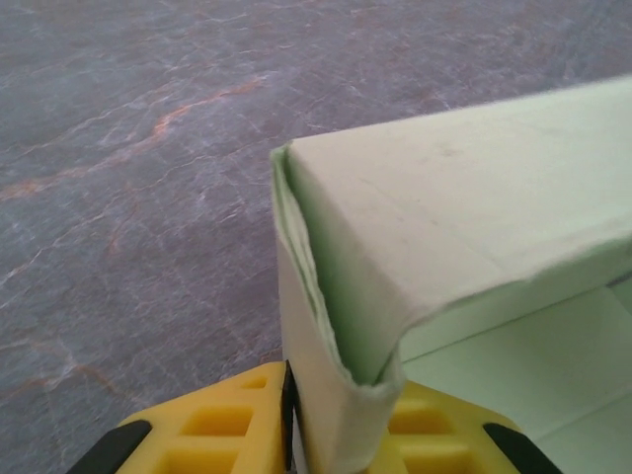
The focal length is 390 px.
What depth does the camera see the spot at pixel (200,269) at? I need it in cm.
16.5 cm from the camera.

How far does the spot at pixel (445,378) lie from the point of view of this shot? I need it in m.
Around 0.143 m.

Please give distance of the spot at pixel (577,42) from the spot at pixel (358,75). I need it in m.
Best guess: 0.214 m.

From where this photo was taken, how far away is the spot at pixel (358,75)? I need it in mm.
Roughly 274 mm from the viewpoint.

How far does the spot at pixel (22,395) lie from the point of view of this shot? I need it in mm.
Its depth is about 129 mm.

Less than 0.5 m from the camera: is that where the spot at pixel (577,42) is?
yes

